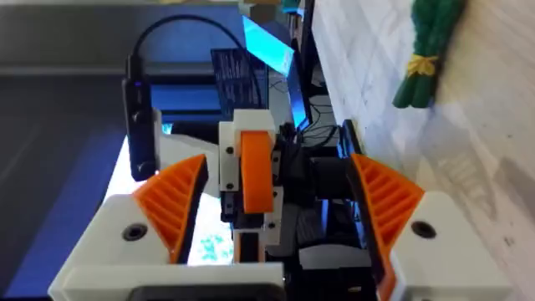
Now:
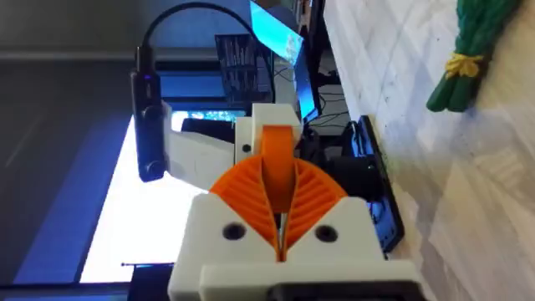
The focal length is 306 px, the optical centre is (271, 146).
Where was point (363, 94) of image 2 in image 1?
[346, 99]
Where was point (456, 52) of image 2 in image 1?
[414, 53]
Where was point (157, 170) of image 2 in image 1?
[148, 170]
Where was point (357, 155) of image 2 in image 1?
[341, 156]
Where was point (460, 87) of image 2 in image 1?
[421, 85]
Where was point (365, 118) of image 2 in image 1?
[348, 122]
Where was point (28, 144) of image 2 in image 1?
[24, 157]
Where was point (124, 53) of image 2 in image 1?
[121, 68]
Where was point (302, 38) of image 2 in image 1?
[293, 51]
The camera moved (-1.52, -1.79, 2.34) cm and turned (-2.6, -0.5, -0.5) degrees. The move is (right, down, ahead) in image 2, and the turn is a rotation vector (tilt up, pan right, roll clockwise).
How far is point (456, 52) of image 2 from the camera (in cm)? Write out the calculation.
Match in image 1: (414, 53)
Lens distortion: small
Without the rotation = (414, 53) rotated by (2.6, 0.5, 0.5) degrees = (420, 38)
Disparity in x = 420 - 456 = -36 px
Pixels from centre = 420 - 271 = 149 px
Depth = (focal length × move right - pixels from centre × move ahead) / disparity = (306 × (-1.52) - 149 × 2.34) / (-36) = (-465.12 - 348.66) / (-36) = -813.78 / (-36) = 22.6 cm
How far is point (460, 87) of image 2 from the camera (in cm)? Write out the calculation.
Match in image 1: (421, 85)
Lens distortion: small
Without the rotation = (421, 85) rotated by (2.6, 0.5, 0.5) degrees = (426, 71)
Disparity in x = 426 - 460 = -34 px
Pixels from centre = 426 - 271 = 155 px
Depth = (focal length × move right - pixels from centre × move ahead) / disparity = (306 × (-1.52) - 155 × 2.34) / (-34) = (-465.12 - 362.7) / (-34) = -827.82 / (-34) = 24.3 cm
